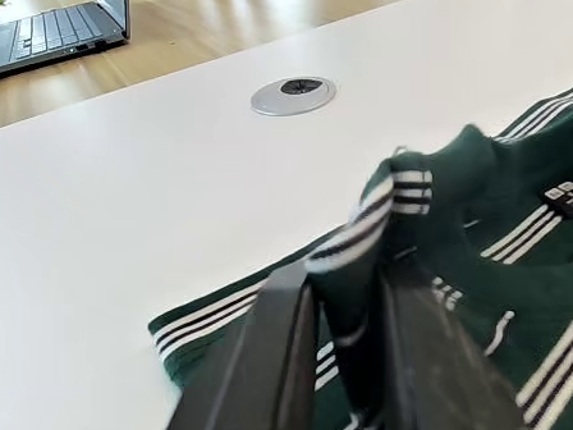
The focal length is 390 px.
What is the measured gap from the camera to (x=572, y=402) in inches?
3.71

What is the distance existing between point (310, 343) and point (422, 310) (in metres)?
0.021

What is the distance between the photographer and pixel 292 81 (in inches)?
12.04

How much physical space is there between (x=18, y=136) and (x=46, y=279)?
18.0 cm

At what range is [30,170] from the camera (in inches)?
10.41

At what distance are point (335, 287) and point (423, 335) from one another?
2.1 cm

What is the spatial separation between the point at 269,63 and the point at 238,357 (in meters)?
0.319

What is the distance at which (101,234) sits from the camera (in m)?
0.197

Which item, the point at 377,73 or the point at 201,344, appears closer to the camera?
the point at 201,344

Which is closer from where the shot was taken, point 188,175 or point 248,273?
point 248,273

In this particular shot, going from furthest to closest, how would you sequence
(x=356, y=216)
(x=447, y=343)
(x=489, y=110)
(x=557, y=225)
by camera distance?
1. (x=489, y=110)
2. (x=557, y=225)
3. (x=356, y=216)
4. (x=447, y=343)

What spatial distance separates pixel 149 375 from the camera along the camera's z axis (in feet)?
0.435

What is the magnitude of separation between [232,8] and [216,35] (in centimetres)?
13.3

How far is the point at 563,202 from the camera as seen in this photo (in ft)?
0.437

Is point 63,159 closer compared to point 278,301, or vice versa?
point 278,301

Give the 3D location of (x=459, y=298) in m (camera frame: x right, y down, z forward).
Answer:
(0.052, 0.025, 0.110)

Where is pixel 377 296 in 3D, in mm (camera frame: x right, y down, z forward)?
(18, 16, 76)

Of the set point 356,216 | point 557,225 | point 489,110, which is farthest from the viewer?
point 489,110

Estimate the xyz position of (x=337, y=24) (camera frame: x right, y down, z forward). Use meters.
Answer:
(0.052, -0.192, 0.396)

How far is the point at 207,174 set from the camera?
0.222 meters

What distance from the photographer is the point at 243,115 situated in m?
0.275

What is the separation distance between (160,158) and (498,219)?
0.630 feet

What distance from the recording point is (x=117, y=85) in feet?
1.324
